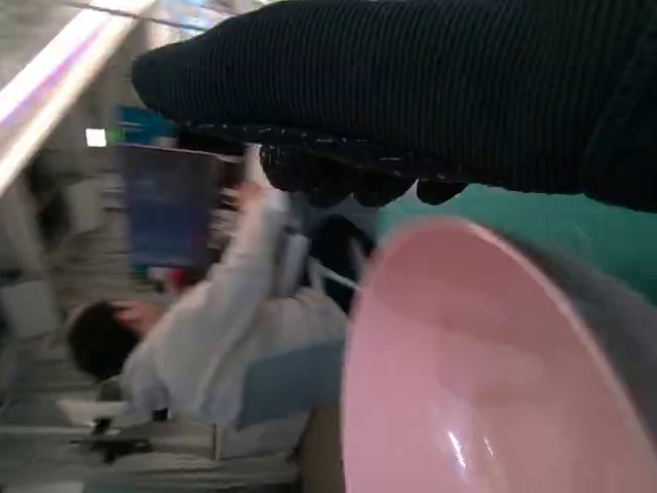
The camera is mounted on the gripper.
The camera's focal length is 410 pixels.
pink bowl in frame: true
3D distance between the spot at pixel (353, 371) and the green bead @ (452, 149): not in frame
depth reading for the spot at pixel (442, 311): 7.5 inches
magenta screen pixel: not in frame
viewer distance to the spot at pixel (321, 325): 42.4 inches
